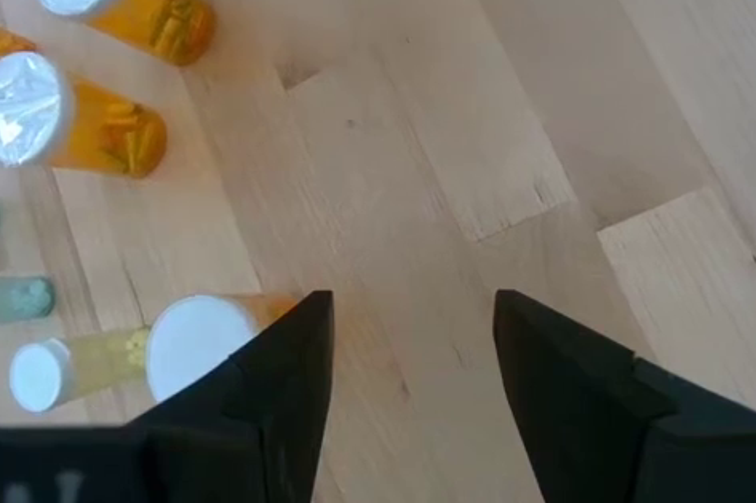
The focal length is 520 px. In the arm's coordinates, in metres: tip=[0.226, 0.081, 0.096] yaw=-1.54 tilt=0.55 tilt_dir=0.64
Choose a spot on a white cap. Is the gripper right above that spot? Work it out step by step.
White cap: pixel (205, 326)
Where the gripper would land: (486, 296)
Gap right in the picture ≈ -0.082 m
Gap up in the picture ≈ -0.008 m
Picture right, in the arm's axes = (cos(yaw), sin(yaw)) = (cos(-1.54), sin(-1.54)) = (0.031, -1.000)
Picture up, in the arm's axes = (-sin(yaw), cos(yaw)) = (1.000, 0.031)
Move = gap right × picture right + gap up × picture up = -0.082 × (0.031, -1.000) + (-0.008) × (1.000, 0.031) = (-0.011, 0.082) m
Target = tip + move = (0.226, 0.081) + (-0.011, 0.082) = (0.215, 0.163) m
Length of the move = √((-0.011)² + 0.082²) = 0.083 m
Lined up (within 0.02 m)? 0.083 ≥ 0.02, so no
